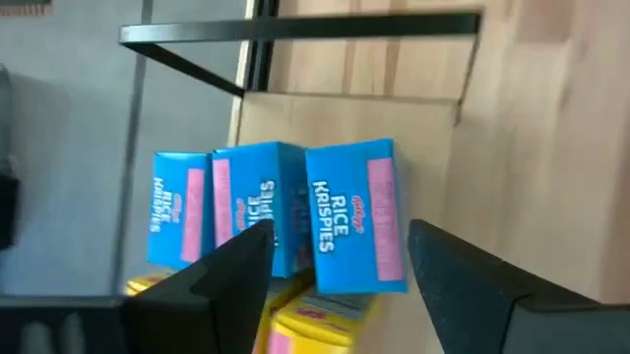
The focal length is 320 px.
Grasp planning: width of the blue cereal box seen at (355, 220)?
Approximately 40 millimetres.
Please determine how far apart the blue cereal box seen at (355, 220) and the yellow box seen at (318, 323) are.
Estimated: 55 millimetres.
Please report the distance between the lens and the blue cereal box seen at (355, 220).
It's about 144 millimetres away.
Tell me how long the blue cereal box seen at (355, 220) is, end to end.
It's about 67 millimetres long.
How far is the yellow box seen at (318, 323) from where the picture was taken?
I'd say 154 millimetres.
